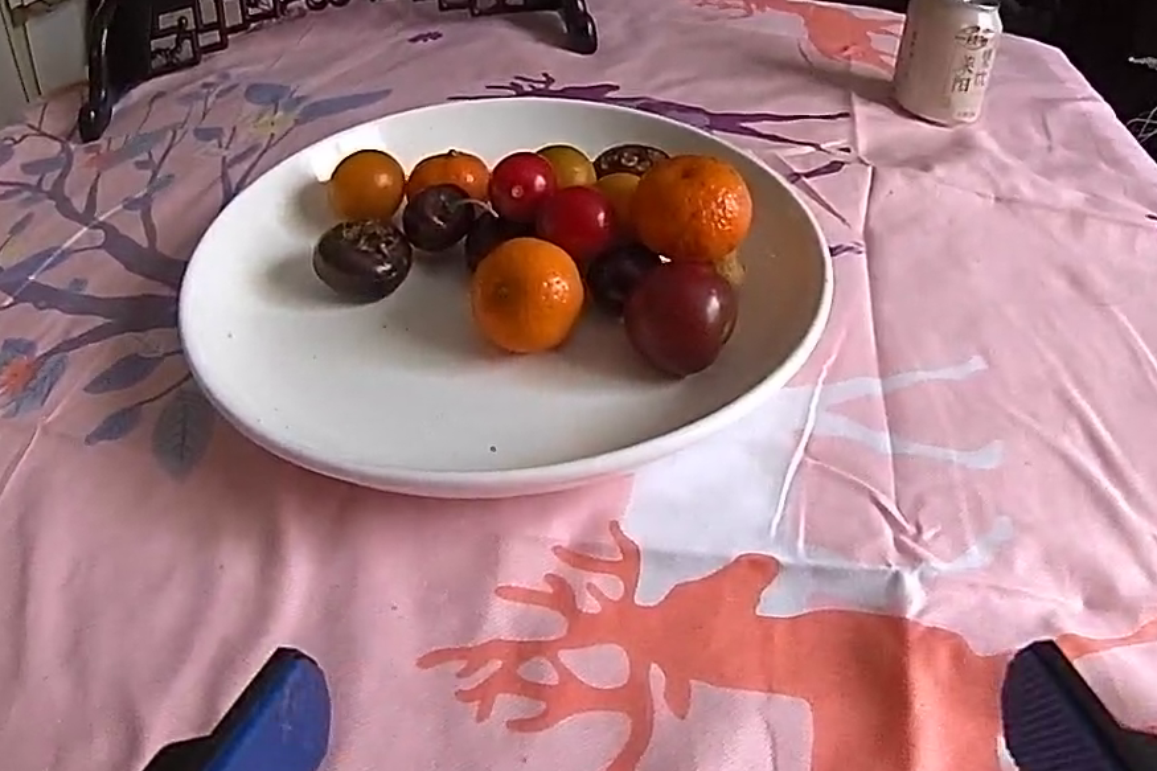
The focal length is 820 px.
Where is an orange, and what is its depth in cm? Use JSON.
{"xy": [524, 288], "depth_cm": 27.5}
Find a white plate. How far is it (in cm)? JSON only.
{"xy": [392, 397], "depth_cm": 27.7}
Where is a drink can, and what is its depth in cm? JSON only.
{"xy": [950, 27], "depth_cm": 45.2}
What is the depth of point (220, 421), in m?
0.272
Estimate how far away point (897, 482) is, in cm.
27.2
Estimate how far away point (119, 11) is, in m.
0.446
